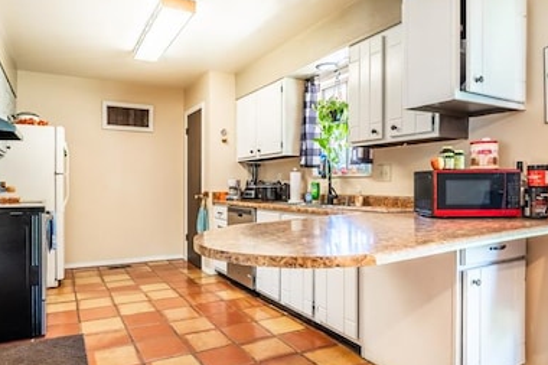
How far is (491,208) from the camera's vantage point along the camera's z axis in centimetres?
212

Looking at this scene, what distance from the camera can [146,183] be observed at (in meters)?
5.58

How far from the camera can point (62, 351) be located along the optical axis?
254 cm

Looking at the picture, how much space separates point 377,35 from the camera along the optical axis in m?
2.84

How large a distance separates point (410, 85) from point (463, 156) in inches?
24.1

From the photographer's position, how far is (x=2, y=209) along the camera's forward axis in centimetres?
267

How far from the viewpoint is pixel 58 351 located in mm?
2534

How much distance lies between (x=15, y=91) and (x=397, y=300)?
490cm

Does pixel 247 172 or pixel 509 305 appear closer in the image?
pixel 509 305

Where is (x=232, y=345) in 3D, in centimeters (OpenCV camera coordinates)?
(-29, 112, 265)

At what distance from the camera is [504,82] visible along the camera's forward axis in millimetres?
2146

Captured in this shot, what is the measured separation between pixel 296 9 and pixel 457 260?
7.85 feet

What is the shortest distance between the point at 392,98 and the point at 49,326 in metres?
3.12

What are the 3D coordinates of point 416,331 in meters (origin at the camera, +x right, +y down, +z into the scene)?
(0.75, 0.79, 2.09)

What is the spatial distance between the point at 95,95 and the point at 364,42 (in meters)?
3.88

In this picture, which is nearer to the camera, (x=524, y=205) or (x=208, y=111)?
(x=524, y=205)

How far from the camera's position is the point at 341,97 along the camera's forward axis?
3780 mm

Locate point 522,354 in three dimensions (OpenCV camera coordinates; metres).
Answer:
(1.38, 0.96, 2.20)

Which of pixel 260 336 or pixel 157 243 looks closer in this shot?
pixel 260 336

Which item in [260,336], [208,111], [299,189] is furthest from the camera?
[208,111]

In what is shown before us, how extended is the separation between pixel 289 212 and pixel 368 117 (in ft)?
3.23

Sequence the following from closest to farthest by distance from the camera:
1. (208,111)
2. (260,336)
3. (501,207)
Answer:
1. (501,207)
2. (260,336)
3. (208,111)

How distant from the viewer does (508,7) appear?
218 centimetres
